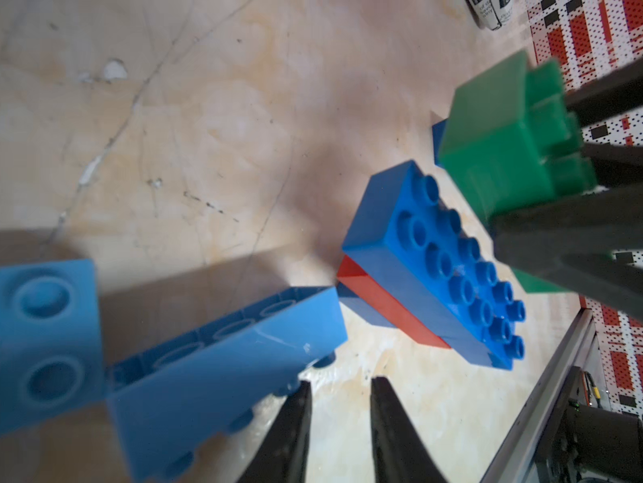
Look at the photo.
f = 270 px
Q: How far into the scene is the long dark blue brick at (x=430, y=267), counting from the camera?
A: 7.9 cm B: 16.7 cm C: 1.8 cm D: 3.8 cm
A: A
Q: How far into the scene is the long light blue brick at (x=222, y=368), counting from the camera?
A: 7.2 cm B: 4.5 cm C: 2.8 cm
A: A
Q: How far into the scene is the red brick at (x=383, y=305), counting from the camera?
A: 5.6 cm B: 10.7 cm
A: B
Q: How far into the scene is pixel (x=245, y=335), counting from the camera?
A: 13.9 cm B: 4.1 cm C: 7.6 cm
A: C
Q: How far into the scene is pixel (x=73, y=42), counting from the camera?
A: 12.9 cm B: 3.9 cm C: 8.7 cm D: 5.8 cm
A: C
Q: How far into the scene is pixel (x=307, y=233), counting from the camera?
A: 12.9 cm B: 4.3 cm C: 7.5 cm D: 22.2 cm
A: A
